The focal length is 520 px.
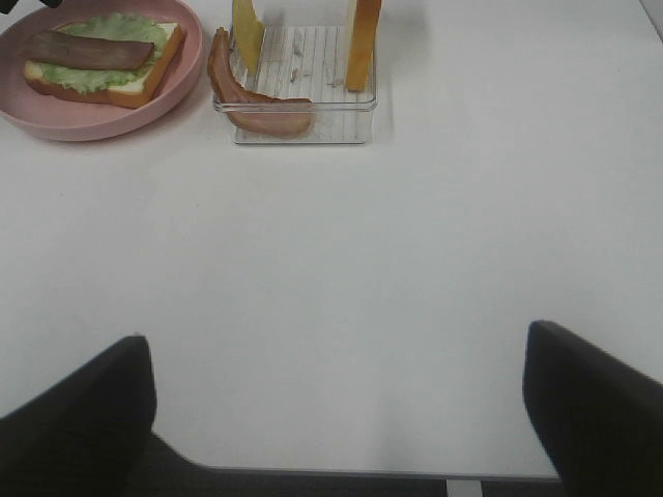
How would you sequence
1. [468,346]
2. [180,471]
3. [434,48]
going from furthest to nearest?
[434,48]
[468,346]
[180,471]

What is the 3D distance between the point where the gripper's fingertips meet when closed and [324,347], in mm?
218

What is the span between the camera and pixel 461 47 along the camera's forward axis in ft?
1.638

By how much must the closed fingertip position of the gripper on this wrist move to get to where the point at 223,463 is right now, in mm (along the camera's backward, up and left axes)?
(-178, -102, 62)

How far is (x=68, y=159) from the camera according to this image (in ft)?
1.426

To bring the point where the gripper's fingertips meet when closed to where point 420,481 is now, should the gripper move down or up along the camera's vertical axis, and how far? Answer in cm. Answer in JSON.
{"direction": "down", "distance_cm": 10.9}

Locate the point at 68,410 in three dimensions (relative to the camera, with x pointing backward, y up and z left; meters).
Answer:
(-0.086, -0.030, 0.043)

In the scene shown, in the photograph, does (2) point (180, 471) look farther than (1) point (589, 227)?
No

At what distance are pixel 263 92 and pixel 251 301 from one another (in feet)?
0.741

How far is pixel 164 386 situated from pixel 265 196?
157 millimetres

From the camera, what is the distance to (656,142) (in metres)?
0.420

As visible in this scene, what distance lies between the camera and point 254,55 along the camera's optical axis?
19.87 inches

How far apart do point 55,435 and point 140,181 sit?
0.363 meters

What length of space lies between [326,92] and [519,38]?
0.192 meters

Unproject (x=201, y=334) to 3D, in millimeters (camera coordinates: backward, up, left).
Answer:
(-342, -69, 86)

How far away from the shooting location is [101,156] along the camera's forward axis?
43.5cm

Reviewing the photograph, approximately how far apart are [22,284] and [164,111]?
0.181 m

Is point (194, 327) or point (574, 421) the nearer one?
point (574, 421)

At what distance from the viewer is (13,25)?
500 millimetres

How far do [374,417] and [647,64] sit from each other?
15.80 inches

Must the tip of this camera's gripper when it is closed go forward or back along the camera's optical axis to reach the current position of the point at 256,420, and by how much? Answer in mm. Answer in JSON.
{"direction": "forward", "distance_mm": 190}

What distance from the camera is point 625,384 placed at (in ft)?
0.289

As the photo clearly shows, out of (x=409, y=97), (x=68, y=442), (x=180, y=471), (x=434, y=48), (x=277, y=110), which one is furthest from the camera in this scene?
(x=434, y=48)

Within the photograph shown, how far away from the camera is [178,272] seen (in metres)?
0.369

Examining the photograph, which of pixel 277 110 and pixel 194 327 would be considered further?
pixel 277 110

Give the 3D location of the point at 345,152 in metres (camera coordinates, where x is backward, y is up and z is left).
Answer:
(-0.428, 0.064, -0.011)

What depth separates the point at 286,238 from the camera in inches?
15.03
